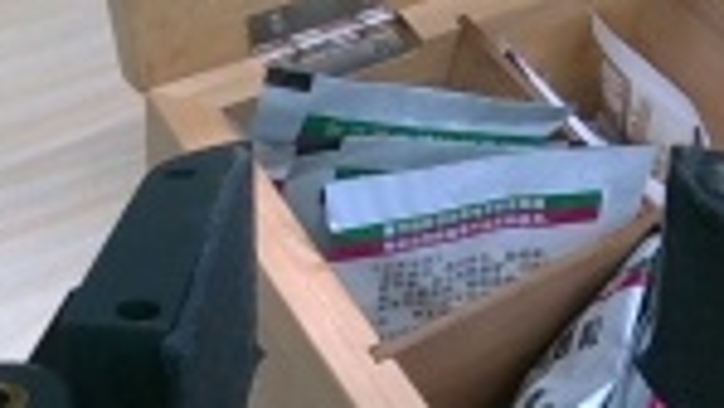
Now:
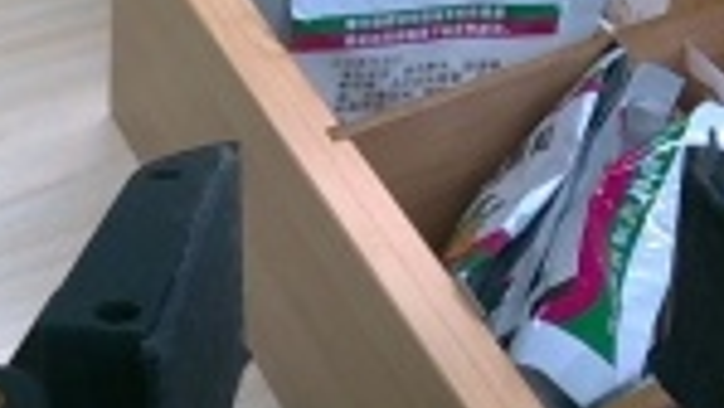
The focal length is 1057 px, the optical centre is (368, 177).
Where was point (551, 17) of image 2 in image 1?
[592, 203]
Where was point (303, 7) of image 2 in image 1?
[340, 218]
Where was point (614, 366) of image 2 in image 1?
out of view
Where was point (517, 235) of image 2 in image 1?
out of view
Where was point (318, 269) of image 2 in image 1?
out of view
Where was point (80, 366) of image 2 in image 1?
on the gripper
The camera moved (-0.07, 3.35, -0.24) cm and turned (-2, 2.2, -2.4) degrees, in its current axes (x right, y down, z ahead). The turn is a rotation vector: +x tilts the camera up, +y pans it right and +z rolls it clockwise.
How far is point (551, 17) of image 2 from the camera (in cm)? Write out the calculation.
Match in image 1: (592, 203)
Lens distortion: small
With the camera's turn undone = (592, 203) rotated by (2, -2.2, 2.4) degrees = (549, 174)
Disparity in y = 174 - 17 = 157 px
Pixels from centre = 174 - 177 = -3 px
Depth = (focal length · move down - pixels from centre · move ahead) / disparity = (1057 · 3.35 - (-3) · (-0.24)) / 157 = (3540.95 - 0.72) / 157 = 3540.23 / 157 = 22.5 cm
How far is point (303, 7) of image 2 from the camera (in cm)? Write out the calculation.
Match in image 1: (340, 218)
Lens distortion: small
With the camera's turn undone = (340, 218) rotated by (2, -2.2, 2.4) degrees = (298, 179)
Disparity in y = 179 - 7 = 172 px
Pixels from centre = 179 - 177 = 2 px
Depth = (focal length · move down - pixels from centre · move ahead) / disparity = (1057 · 3.35 - 2 · (-0.24)) / 172 = (3540.95 - (-0.48)) / 172 = 3541.43 / 172 = 20.6 cm
